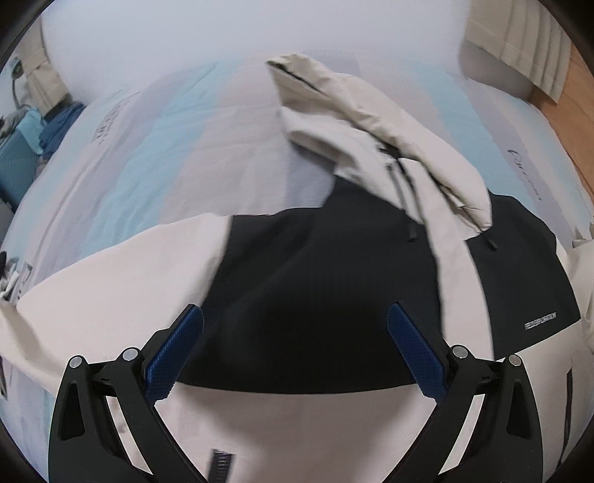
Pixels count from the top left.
From where this photo was taken, how far away is the point at (443, 234)?
(A) 317 mm
(B) 174 mm
(C) 95 mm
-> B
quick q: the point at (372, 241) under 300 mm from the cam?
(A) No
(B) Yes
-> B
what is distance of the point at (317, 154) to the camera
(A) 281 mm
(B) 408 mm
(C) 592 mm
-> A
Report the point-to-point distance between the point at (146, 165) and the point at (317, 154).
(A) 125 mm
(B) 271 mm
-> B
Estimate the extra distance from the camera to the point at (300, 48) compared with the point at (268, 64).
(A) 26 mm
(B) 244 mm
(C) 55 mm
(D) 115 mm
-> B
